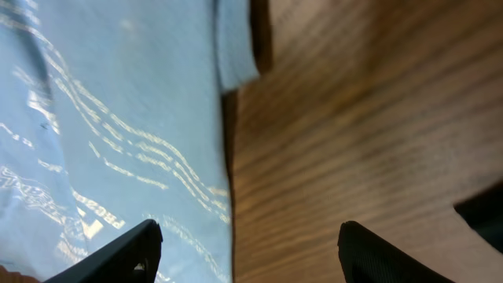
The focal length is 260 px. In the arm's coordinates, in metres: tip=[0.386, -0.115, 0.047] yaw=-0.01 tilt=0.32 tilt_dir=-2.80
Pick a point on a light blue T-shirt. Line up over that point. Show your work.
Light blue T-shirt: at (121, 67)
Spot straight below the gripper: (279, 154)
Gap right in the image: about -0.095 m
Gap up in the image: about 0.040 m
Image right, in the arm's axes = (cos(yaw), sin(yaw)) = (cos(-0.01), sin(-0.01)) = (1.000, -0.010)
Image up, in the arm's axes = (-sin(yaw), cos(yaw)) = (0.010, 1.000)
Move = gap right * image right + gap up * image up = -0.095 * (1.000, -0.010) + 0.040 * (0.010, 1.000) = (-0.095, 0.041) m
Target = tip + move = (0.386, -0.115) + (-0.095, 0.041) = (0.291, -0.074) m
Length of the move = sqrt((-0.095)^2 + 0.041^2) = 0.103 m
Lined up before the move (within 0.02 m)? 0.103 >= 0.02, so no
